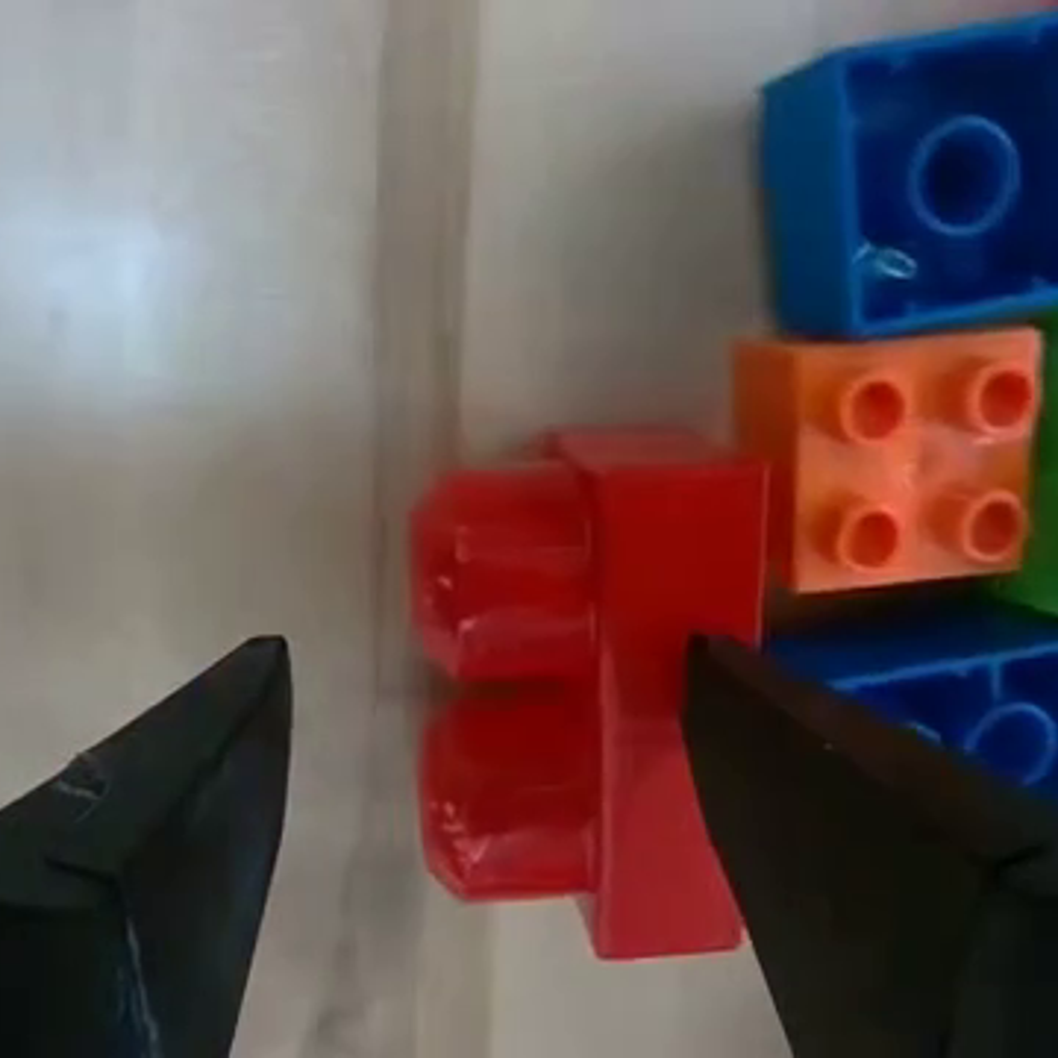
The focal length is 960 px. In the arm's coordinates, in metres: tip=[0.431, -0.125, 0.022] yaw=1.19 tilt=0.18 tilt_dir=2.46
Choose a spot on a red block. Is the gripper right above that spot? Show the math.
Red block: at (586, 692)
Where the gripper would land: (503, 662)
Offset right in the image ≈ 0.010 m
Offset up in the image ≈ -0.004 m
Image right, in the arm's axes = (cos(yaw), sin(yaw)) = (cos(1.19), sin(1.19)) = (0.372, 0.928)
Image up, in the arm's axes = (-sin(yaw), cos(yaw)) = (-0.928, 0.372)
Move = offset right * image right + offset up * image up = 0.010 * (0.372, 0.928) + (-0.004) * (-0.928, 0.372) = (0.007, 0.008) m
Goal = tip + move = (0.431, -0.125) + (0.007, 0.008) = (0.438, -0.117) m
Distance to move = sqrt(0.007^2 + 0.008^2) = 0.011 m
Lined up (within 0.02 m)? 0.011 < 0.02, so yes
